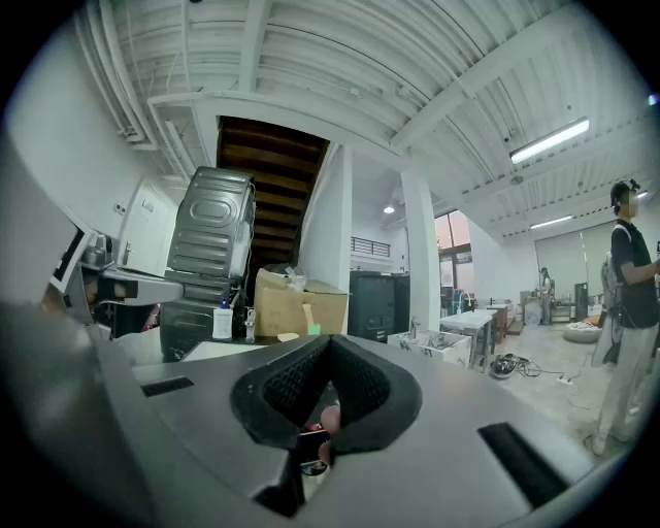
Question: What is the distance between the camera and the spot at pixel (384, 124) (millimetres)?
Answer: 1424

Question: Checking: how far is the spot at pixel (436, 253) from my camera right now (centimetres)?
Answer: 146.8

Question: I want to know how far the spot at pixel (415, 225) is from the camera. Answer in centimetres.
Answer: 158.6

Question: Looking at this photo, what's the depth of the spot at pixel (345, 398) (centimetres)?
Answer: 8.2

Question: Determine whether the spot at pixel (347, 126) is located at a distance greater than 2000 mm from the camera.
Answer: no

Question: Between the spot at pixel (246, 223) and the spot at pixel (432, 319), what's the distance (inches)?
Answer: 75.2

